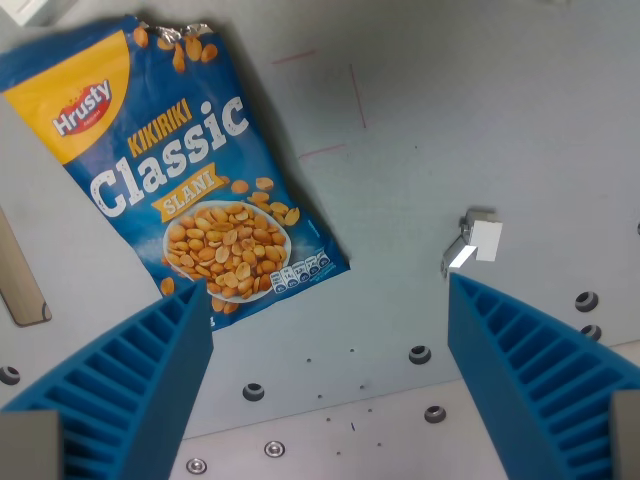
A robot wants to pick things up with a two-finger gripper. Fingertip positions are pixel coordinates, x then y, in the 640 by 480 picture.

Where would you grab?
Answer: [[442, 234], [503, 257]]

